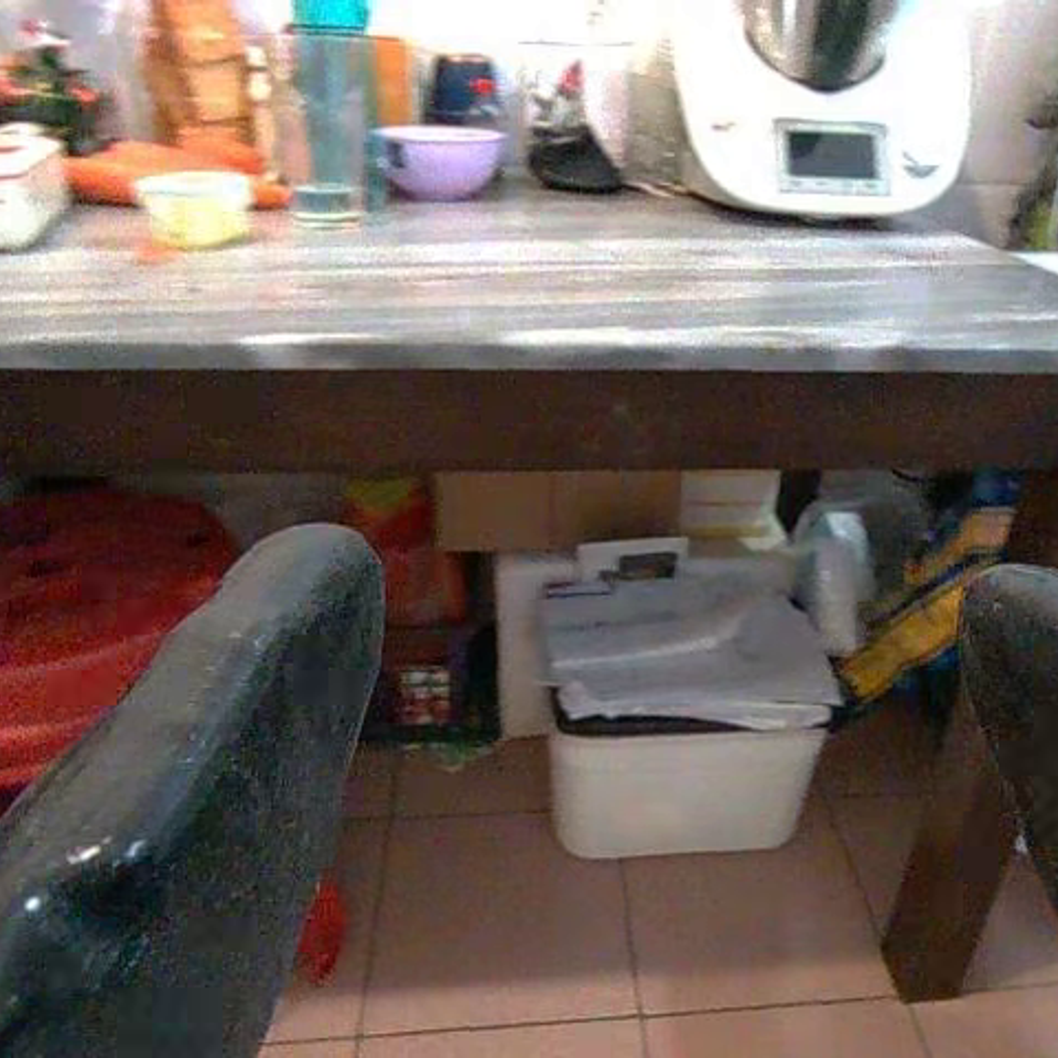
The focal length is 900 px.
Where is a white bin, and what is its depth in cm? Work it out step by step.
Location: (726, 792)
Endpoints: (554, 794), (805, 794)
Size in pixels = 805 − 554 = 251 px
True size ≈ 28.3 cm
Distance from the camera = focal length × true size ÷ size in pixels = 900 × 28.3 ÷ 251 = 101.5 cm
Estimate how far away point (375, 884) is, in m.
1.01
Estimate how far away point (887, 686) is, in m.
1.12
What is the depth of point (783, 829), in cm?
105.3
